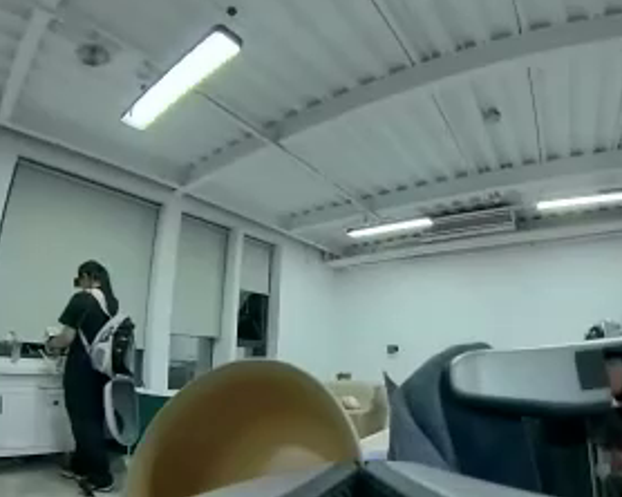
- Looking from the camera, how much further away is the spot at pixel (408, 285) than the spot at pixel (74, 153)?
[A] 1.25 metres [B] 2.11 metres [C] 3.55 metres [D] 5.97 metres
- B
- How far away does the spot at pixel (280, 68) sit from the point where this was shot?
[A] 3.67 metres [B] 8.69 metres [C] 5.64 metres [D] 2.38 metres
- D
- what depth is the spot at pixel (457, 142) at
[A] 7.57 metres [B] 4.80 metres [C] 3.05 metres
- C
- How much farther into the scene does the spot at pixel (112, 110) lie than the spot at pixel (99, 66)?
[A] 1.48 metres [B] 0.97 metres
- B
